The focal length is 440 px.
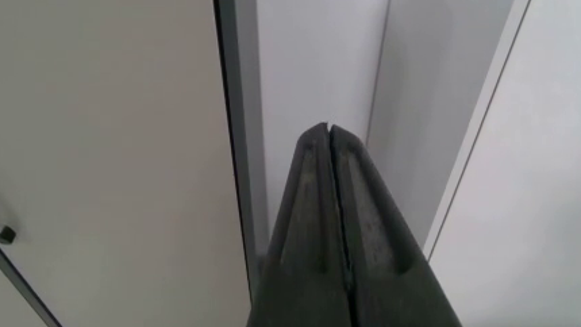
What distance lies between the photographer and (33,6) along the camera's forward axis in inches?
10.11

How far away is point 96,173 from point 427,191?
28.7 cm

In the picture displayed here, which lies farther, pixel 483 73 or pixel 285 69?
pixel 285 69

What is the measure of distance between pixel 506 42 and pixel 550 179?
149mm

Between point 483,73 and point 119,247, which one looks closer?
point 483,73

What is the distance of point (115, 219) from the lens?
39.2 cm

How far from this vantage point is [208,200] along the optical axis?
379 mm

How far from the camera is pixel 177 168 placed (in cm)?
35.0

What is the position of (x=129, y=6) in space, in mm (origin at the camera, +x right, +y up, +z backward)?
(-95, 92, -258)

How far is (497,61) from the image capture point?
283mm

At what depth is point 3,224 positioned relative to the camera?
0.39m

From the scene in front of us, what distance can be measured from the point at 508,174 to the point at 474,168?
32 millimetres

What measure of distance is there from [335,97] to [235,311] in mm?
314

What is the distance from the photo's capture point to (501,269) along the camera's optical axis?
458 mm

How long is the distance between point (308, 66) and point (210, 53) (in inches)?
12.70

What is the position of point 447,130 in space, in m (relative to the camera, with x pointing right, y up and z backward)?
(0.128, 0.027, -0.356)

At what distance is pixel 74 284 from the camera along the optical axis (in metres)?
0.46

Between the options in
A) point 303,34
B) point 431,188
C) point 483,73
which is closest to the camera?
point 483,73

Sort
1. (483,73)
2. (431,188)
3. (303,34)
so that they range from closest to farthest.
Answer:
(483,73) → (431,188) → (303,34)

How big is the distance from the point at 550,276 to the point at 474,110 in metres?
0.27

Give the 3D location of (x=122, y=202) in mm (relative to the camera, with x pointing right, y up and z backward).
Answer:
(-143, -33, -376)

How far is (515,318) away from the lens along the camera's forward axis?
0.54 m

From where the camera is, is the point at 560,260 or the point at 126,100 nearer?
the point at 126,100
